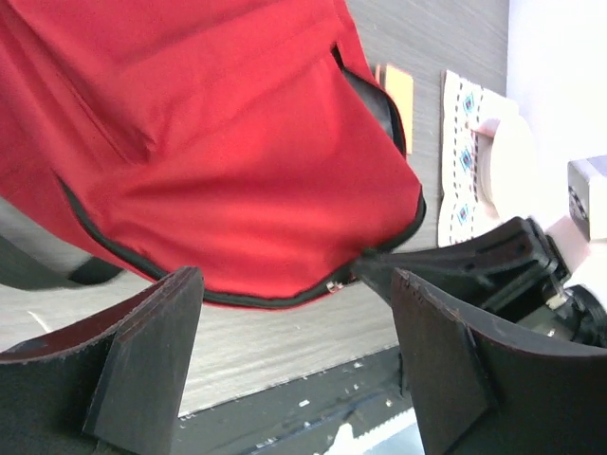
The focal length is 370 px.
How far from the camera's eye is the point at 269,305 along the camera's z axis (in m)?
0.263

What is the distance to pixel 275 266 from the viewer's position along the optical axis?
0.272 metres

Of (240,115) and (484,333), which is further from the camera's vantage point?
(240,115)

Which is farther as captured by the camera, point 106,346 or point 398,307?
point 398,307

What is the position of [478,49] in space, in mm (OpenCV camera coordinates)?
(310, -320, 657)

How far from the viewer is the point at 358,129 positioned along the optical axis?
325 mm

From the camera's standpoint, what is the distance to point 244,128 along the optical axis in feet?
0.851

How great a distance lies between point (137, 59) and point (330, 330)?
0.349 meters

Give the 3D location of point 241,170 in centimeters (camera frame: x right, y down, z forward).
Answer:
(-4.4, -4.2, 26.2)

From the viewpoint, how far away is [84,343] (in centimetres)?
7.2

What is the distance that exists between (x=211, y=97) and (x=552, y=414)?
224 millimetres

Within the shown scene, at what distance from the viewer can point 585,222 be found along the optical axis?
220 millimetres

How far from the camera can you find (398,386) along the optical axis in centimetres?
54.1

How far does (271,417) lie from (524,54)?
2.739 ft

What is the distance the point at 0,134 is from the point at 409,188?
0.278m

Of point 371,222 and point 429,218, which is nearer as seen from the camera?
point 371,222

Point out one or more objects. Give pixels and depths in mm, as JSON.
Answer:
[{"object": "zipper slider", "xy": [334, 285], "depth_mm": 290}]

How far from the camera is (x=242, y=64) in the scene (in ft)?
0.791
